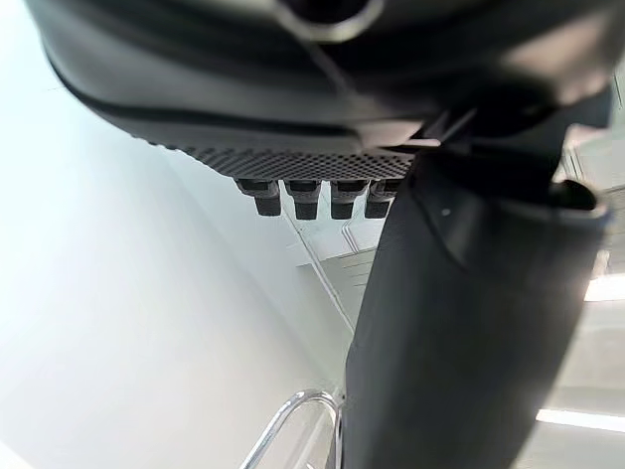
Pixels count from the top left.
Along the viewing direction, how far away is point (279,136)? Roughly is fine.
That's 5 centimetres.

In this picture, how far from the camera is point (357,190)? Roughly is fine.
Somewhere near 11 centimetres.

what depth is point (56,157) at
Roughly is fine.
111 centimetres.

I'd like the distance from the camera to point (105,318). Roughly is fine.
Roughly 112 centimetres from the viewpoint.

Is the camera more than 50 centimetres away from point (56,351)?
yes

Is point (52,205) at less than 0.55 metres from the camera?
no

